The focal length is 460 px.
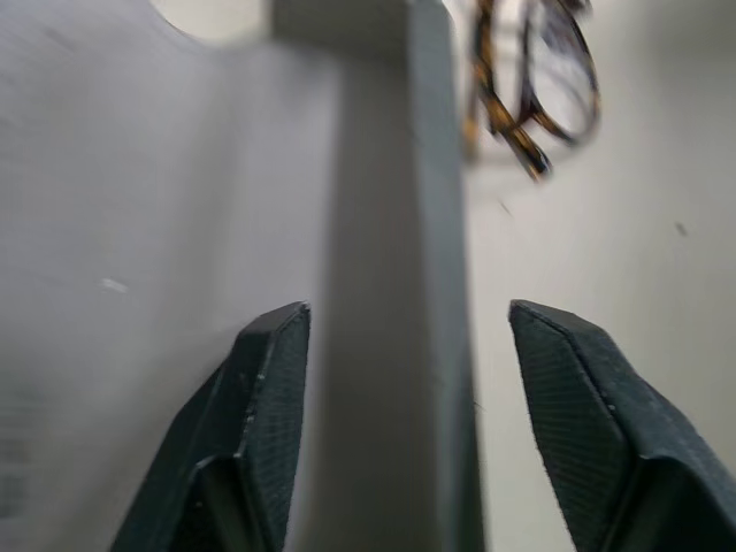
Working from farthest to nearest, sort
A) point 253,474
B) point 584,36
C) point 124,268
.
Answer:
point 584,36 → point 124,268 → point 253,474

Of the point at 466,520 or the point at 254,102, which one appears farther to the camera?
the point at 254,102

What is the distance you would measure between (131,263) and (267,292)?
0.114ft

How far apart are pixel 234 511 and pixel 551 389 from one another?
0.056 meters

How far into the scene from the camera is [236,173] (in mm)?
131

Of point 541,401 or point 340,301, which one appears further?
point 340,301

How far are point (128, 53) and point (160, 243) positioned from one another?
0.231 feet

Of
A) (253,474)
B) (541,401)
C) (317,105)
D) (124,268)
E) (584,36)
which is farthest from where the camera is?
(584,36)

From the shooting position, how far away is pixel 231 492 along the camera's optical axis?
62mm

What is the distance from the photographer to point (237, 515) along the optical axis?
2.51 inches

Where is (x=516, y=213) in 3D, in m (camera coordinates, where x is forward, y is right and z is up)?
(0.143, 0.046, 0.020)

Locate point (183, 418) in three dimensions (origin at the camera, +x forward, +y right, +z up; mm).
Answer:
(66, -28, -21)

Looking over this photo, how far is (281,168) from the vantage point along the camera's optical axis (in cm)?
13.4

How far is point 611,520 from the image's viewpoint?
0.064 metres

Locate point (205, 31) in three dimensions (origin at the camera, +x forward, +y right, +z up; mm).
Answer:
(152, -56, 84)

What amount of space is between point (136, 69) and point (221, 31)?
3.2 centimetres

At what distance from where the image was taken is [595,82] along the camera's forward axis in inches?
6.91

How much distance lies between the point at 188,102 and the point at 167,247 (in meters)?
0.051

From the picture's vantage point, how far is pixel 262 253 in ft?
0.399

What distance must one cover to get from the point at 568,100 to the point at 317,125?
96 mm

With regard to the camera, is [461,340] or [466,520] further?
[461,340]

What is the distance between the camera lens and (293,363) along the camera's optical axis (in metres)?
0.093

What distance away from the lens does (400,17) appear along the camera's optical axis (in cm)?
13.7
